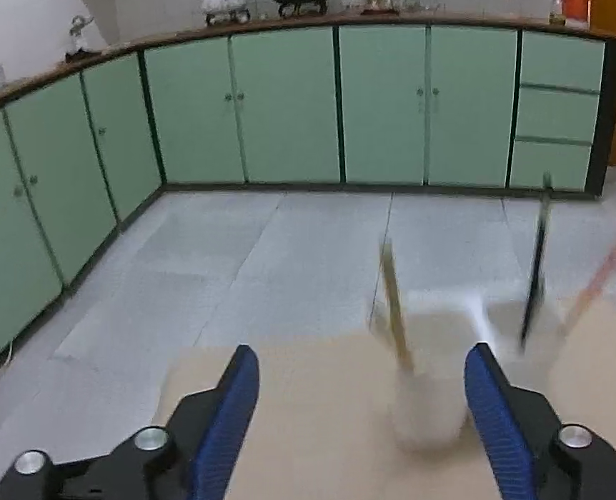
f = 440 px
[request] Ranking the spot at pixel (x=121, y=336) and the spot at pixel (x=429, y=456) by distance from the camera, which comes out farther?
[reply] The spot at pixel (x=121, y=336).
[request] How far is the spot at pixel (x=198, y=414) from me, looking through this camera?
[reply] 0.09 m.
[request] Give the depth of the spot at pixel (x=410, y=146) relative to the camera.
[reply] 1.78 m.
